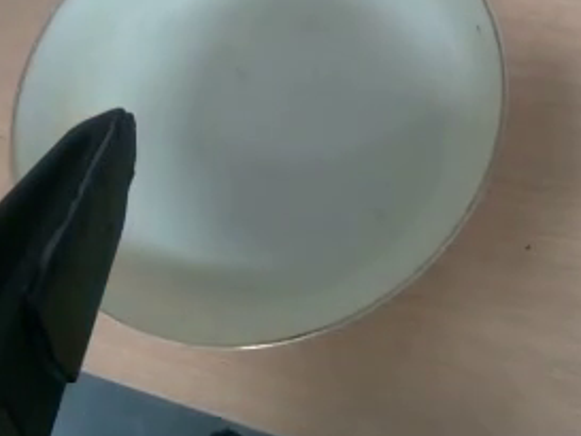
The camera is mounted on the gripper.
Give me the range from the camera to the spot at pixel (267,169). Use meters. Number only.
0.219
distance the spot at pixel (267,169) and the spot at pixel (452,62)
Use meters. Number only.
0.068
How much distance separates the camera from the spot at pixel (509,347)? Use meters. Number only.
0.189
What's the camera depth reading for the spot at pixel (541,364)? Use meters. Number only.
0.186
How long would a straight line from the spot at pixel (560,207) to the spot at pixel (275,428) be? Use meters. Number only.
0.102
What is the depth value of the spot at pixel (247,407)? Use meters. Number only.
0.197
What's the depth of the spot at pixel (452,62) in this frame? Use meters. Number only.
0.217
